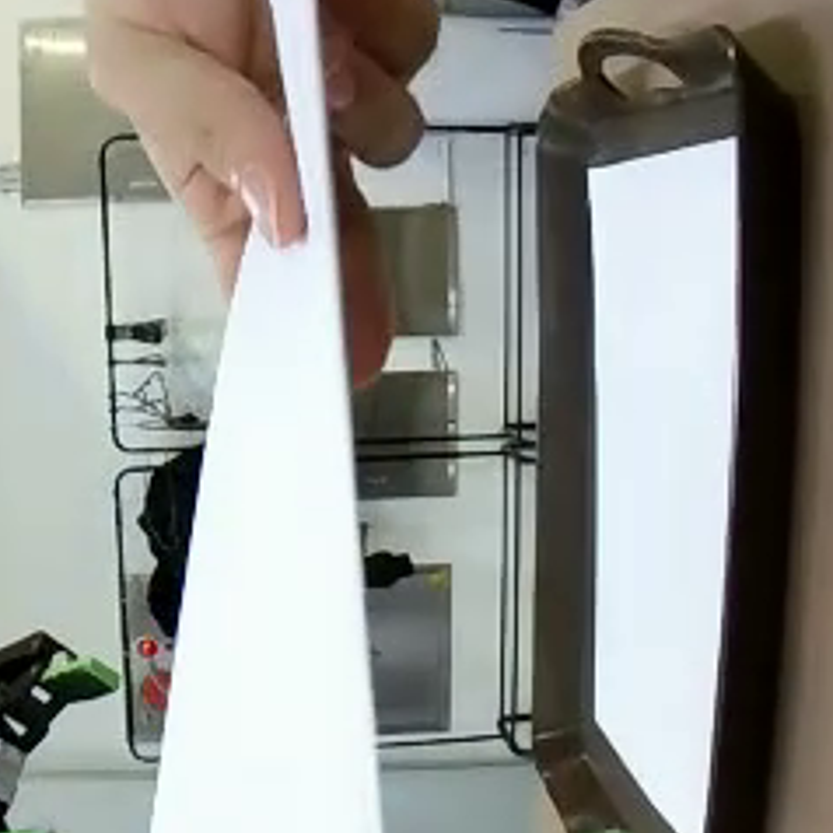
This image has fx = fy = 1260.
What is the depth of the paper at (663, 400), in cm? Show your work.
Real span: about 29.9 cm
Edge pixels: (663, 155), (663, 813)
Apparent span = 813 - 155 = 658 px
Depth = focal length * real span / apparent span = 1260 * 29.9 / 658 = 57.3 cm
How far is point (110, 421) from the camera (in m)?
4.331
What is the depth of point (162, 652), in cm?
451.0
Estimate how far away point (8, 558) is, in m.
4.430
